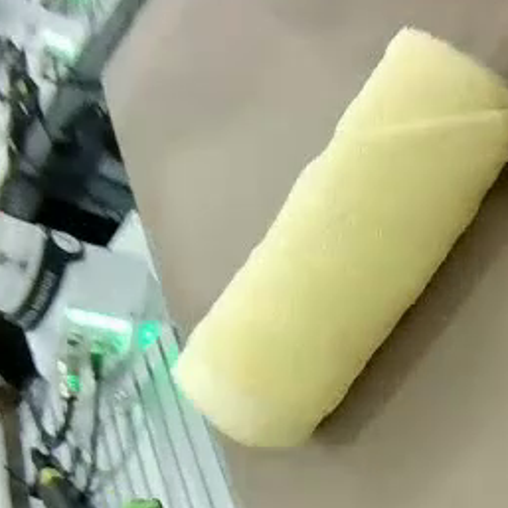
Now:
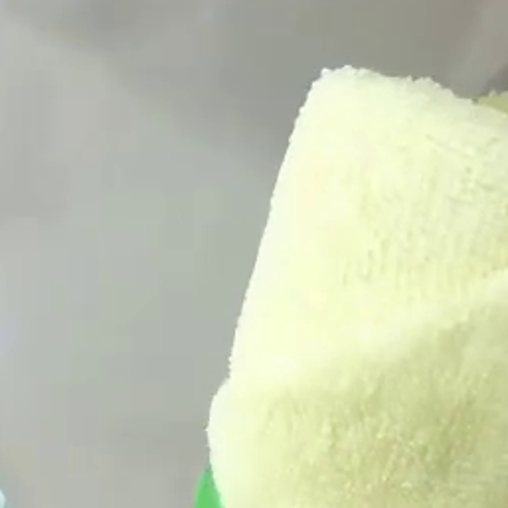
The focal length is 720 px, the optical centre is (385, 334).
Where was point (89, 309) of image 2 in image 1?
[261, 161]
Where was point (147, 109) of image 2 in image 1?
[328, 67]
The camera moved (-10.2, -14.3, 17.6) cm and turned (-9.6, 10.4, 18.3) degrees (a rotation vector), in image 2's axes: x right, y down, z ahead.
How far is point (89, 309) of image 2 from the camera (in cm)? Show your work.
Match in image 1: (261, 161)
Lens distortion: too large to triangulate
Depth ~ 27.0 cm
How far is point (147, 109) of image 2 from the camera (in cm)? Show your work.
Match in image 1: (328, 67)
Lens distortion: too large to triangulate
Depth ~ 24.7 cm
